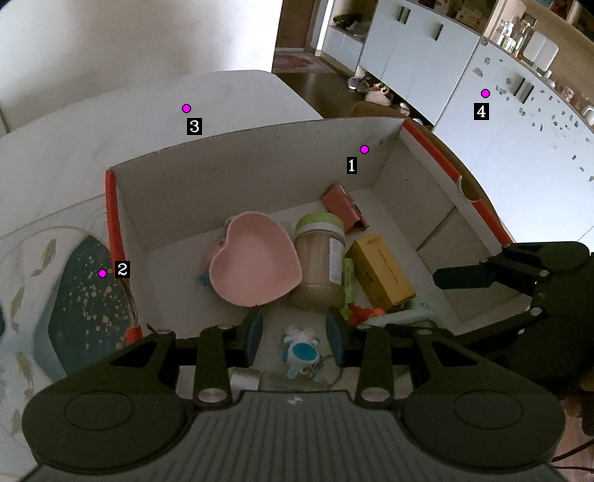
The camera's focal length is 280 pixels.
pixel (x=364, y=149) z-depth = 27.0 centimetres
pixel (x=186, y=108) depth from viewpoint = 35.1 centimetres
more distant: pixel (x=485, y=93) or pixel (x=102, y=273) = pixel (x=485, y=93)
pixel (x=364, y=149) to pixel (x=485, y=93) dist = 178.2 centimetres
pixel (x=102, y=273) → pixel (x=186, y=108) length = 27.6 centimetres
